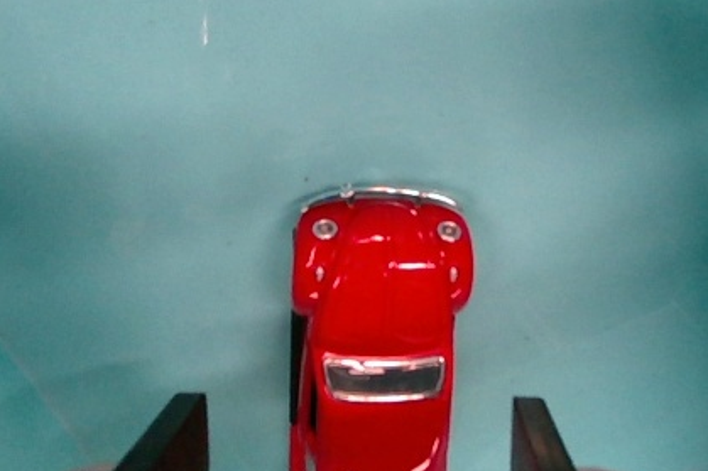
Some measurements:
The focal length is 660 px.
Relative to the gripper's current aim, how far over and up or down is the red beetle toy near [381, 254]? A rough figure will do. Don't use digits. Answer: zero centimetres right, then four centimetres up
